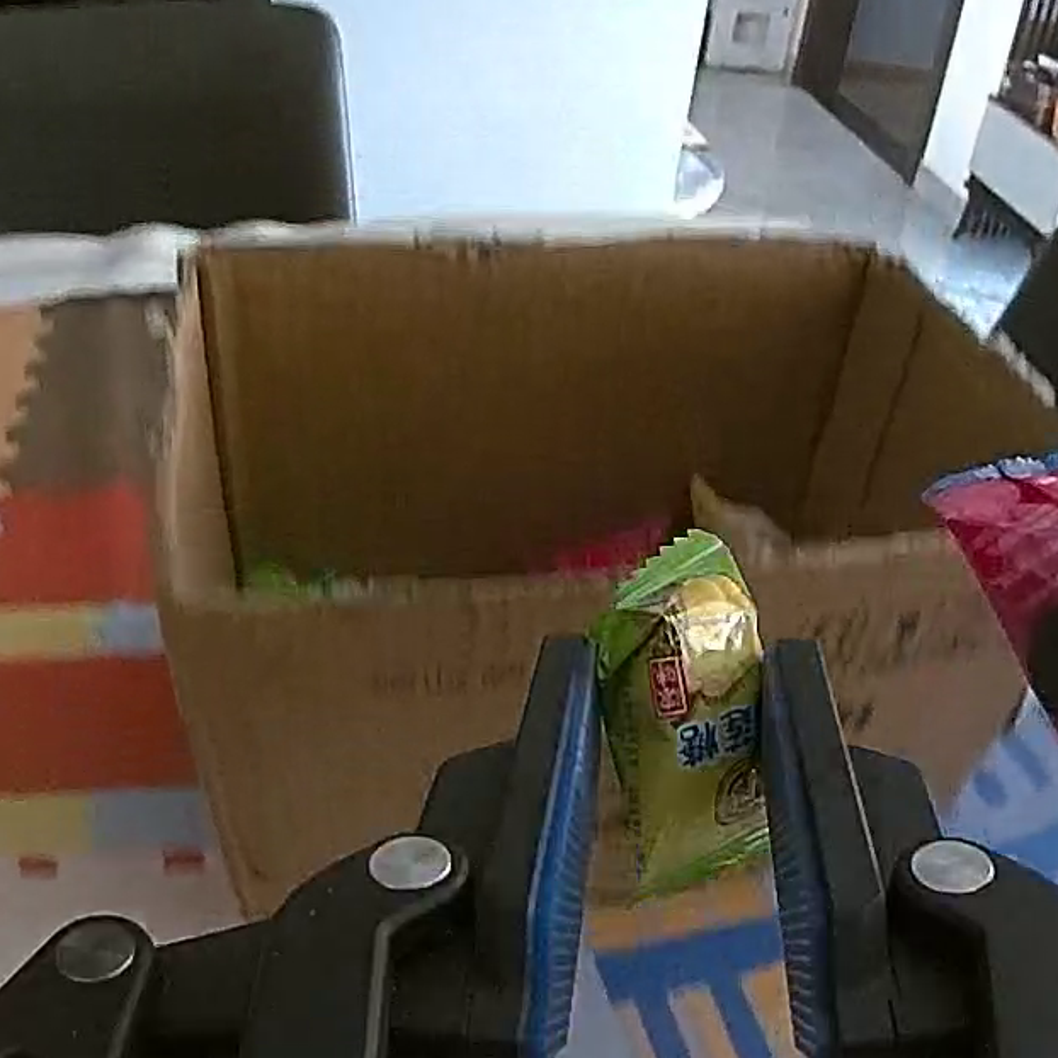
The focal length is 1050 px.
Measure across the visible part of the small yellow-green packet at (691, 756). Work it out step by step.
Physical size: about 4.3 cm
Edges: (665, 546), (707, 879)
Size in the image = sqrt((707 - 665)^2 + (879 - 546)^2) = 336 px
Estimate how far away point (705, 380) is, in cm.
36.5
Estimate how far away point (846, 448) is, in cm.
38.5
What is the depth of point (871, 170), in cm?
301.7
